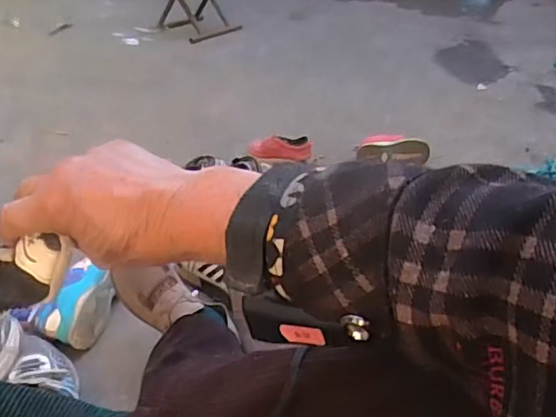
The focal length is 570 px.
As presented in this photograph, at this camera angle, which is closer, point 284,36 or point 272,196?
point 272,196

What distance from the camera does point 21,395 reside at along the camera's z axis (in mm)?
381

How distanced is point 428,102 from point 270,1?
1.271 m

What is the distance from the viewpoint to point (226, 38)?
2213 mm

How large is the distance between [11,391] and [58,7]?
8.521ft

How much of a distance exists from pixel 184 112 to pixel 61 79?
1.704 feet

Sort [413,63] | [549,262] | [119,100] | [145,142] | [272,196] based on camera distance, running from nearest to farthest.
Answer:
[549,262] < [272,196] < [145,142] < [119,100] < [413,63]

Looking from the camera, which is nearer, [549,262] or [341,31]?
[549,262]

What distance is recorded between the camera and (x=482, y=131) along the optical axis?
149.4 centimetres

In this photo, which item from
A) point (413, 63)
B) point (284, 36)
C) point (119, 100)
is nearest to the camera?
point (119, 100)

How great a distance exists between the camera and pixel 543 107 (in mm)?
1641

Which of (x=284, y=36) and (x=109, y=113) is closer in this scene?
(x=109, y=113)

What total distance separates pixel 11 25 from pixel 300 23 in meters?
1.240

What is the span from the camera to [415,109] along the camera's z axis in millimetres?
1586

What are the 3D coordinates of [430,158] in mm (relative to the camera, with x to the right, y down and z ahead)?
(360, -118, 1355)

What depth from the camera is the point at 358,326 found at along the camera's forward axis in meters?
0.219

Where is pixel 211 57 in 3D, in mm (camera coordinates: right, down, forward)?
(-241, -545, 2043)

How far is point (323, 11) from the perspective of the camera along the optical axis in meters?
2.514

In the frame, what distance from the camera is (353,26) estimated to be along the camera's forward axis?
231.4cm

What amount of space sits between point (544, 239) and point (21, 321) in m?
0.822

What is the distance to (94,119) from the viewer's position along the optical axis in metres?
1.554

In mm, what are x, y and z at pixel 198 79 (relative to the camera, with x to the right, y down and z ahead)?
(-264, -425, 1866)
